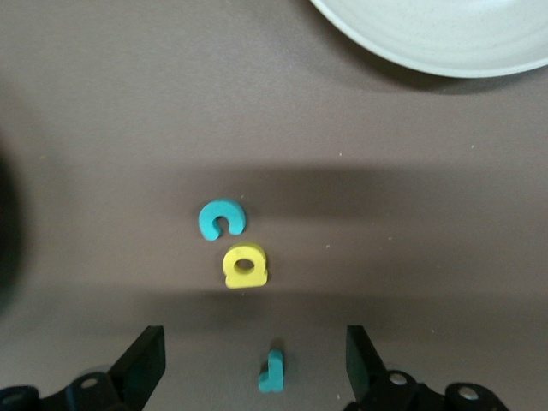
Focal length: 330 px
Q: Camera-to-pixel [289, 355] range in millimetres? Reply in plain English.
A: It's 213 mm away.
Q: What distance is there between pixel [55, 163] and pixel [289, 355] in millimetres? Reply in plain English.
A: About 181 mm, straight-line.
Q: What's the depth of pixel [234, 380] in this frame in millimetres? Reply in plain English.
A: Looks like 218 mm.
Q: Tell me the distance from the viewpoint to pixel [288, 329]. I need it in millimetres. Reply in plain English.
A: That's 208 mm.
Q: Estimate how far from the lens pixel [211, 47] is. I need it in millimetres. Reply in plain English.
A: Roughly 169 mm from the viewpoint.
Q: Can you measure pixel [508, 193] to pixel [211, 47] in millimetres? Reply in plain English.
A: ~180 mm
